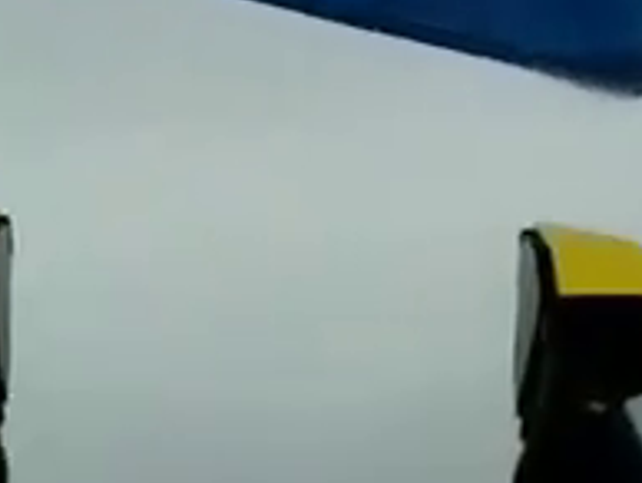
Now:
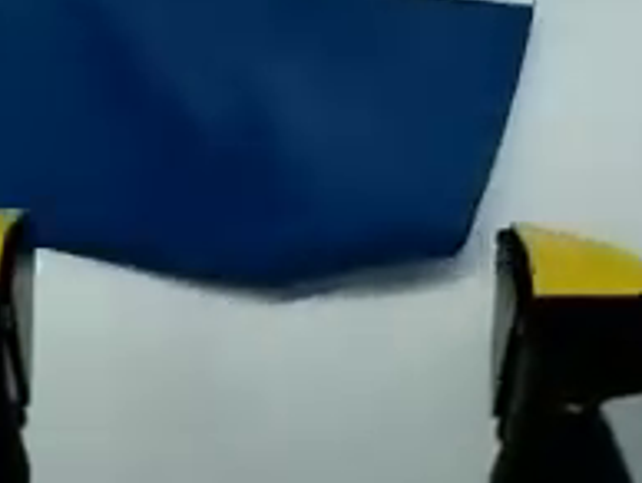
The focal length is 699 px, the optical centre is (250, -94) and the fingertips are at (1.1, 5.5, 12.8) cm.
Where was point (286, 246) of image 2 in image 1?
[619, 66]
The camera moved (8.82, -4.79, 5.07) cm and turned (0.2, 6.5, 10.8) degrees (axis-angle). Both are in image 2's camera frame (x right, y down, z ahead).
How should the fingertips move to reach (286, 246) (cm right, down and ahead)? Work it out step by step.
Match in image 1: (619, 66)
Lens distortion: too large to triangulate
Estimated depth ≈ 14.3 cm
Right of the camera ≈ 0.8 cm
Down from the camera ≈ 7.6 cm
Offset = (right, down, depth) - fingertips = (0.8, 7.6, 14.3) - (1.1, 5.5, 12.8) = (-0.3, 2.1, 1.5) cm
Between the fingers? no
